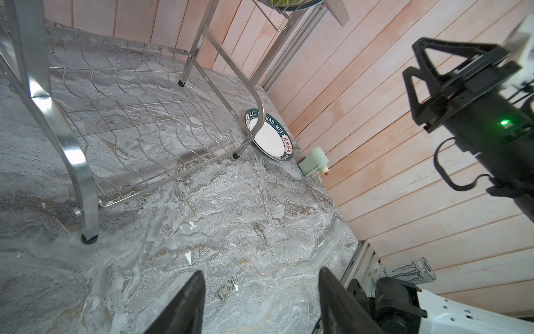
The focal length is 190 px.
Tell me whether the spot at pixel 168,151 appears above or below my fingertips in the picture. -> Above
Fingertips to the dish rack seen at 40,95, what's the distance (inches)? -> About 7.9 inches
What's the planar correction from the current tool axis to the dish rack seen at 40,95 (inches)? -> Left by 6.5 inches and up by 2.9 inches
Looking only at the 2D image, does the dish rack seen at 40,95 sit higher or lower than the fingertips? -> Higher
